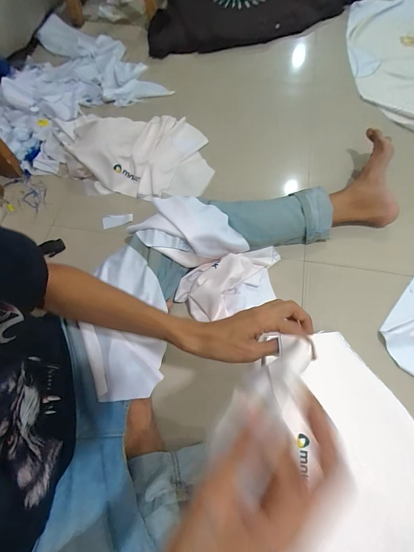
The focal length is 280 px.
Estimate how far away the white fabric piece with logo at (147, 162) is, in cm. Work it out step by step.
Endpoints: (63, 143), (207, 139)
Actual size ≈ 36.7 cm
Size in pixels = √((207 - 63)² + (143 - 139)²) = 144 px
Distance from the camera = focal length · actual size / size in pixels = 280 · 36.7 / 144 = 71.4 cm
